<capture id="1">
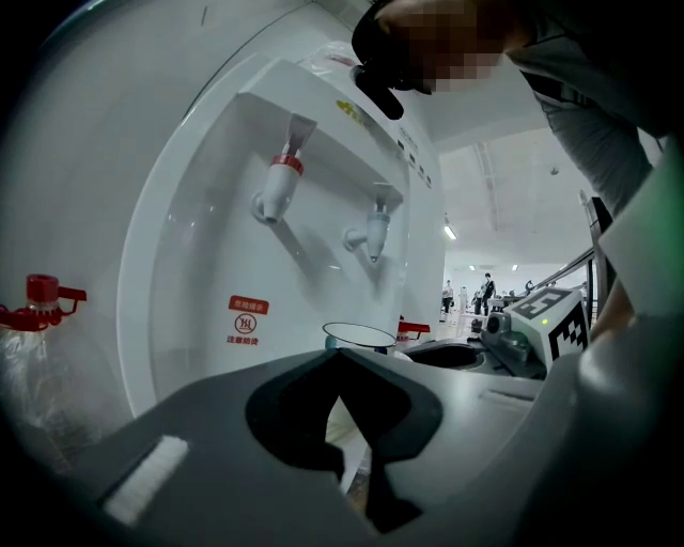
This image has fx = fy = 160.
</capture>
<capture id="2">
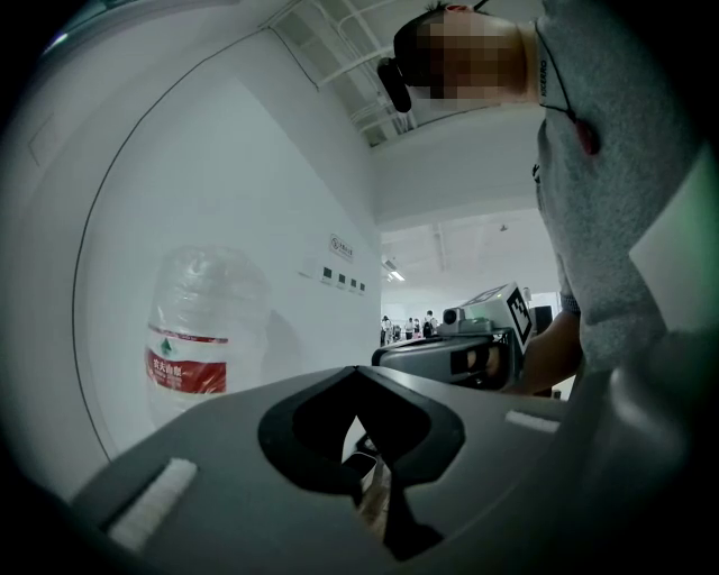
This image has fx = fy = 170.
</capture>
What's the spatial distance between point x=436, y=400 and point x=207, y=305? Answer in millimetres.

348 mm

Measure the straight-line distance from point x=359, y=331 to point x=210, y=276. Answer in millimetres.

1050 mm

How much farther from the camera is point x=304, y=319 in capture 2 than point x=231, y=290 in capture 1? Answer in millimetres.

645 mm

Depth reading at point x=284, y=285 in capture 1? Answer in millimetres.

150 mm

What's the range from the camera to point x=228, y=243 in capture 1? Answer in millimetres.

115 mm

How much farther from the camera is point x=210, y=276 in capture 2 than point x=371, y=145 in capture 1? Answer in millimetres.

76 mm

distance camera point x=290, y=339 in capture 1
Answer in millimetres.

153 mm

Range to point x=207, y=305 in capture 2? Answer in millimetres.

237 mm

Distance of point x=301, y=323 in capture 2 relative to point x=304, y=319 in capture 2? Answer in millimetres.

25 mm

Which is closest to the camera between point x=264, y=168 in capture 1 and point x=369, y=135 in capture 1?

point x=264, y=168 in capture 1

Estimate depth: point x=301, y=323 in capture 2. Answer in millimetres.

746 mm

